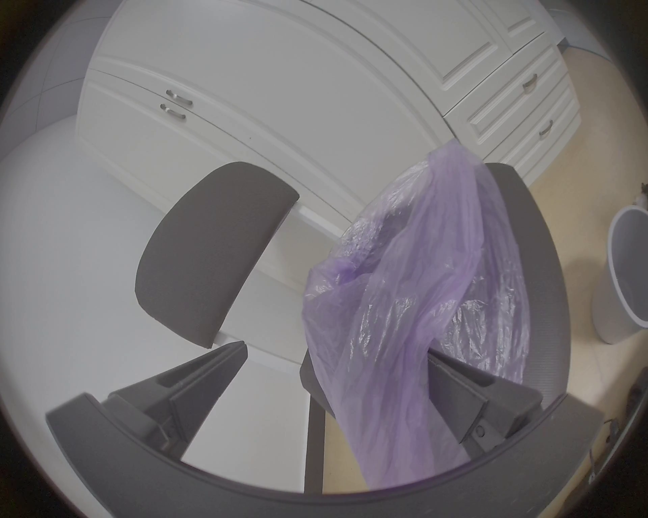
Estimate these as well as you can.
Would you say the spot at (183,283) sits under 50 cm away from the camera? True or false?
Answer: True
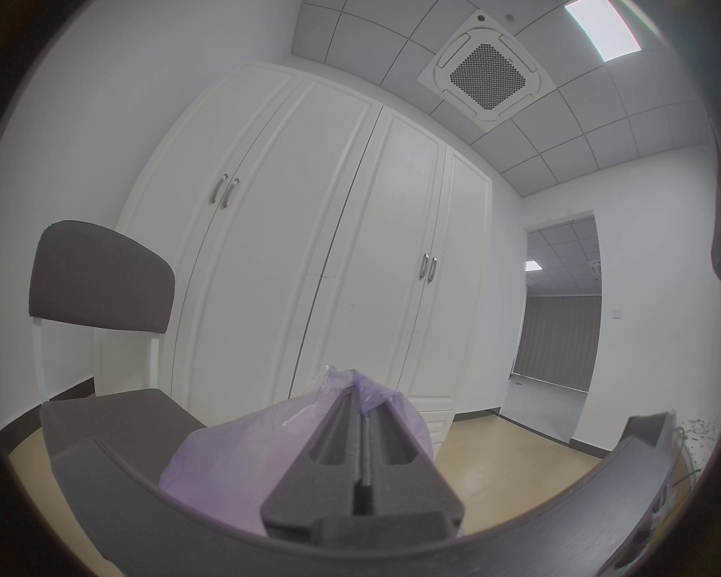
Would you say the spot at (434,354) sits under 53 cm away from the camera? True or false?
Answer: False
